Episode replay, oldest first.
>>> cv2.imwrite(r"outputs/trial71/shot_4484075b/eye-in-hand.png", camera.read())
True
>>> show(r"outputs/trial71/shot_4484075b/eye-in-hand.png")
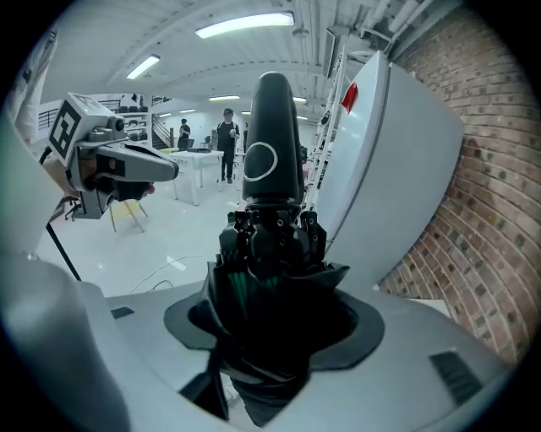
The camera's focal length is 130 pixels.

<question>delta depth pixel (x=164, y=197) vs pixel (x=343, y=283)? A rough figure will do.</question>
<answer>It's 109 cm deeper.</answer>
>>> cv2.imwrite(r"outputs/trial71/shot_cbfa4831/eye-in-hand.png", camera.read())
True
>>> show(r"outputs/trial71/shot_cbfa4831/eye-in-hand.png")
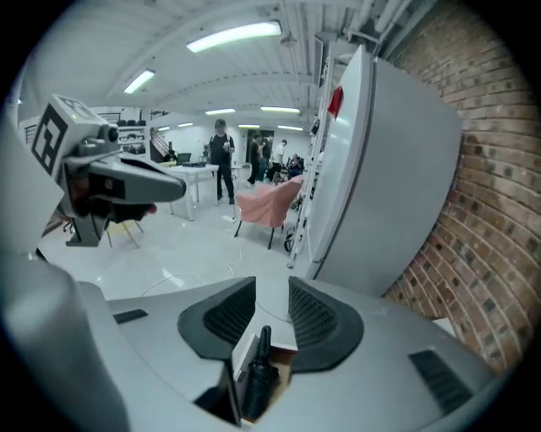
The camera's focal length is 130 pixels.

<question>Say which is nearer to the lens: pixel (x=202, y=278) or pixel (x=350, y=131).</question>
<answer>Pixel (x=350, y=131) is closest.</answer>
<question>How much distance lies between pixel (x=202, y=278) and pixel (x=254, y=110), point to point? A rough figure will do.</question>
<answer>Around 500 cm.</answer>
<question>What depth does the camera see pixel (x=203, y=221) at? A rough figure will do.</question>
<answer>183 cm.</answer>
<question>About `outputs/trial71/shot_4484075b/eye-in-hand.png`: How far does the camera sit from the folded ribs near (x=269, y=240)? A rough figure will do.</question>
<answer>About 8 cm from the camera.</answer>
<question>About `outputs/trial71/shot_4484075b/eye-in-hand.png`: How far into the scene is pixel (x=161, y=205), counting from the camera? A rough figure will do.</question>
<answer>Looks like 161 cm.</answer>
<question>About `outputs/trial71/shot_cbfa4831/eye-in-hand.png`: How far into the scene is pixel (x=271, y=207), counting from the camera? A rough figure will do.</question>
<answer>About 133 cm.</answer>
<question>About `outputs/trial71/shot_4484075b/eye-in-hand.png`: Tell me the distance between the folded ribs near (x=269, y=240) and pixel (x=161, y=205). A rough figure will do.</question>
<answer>Approximately 232 cm.</answer>
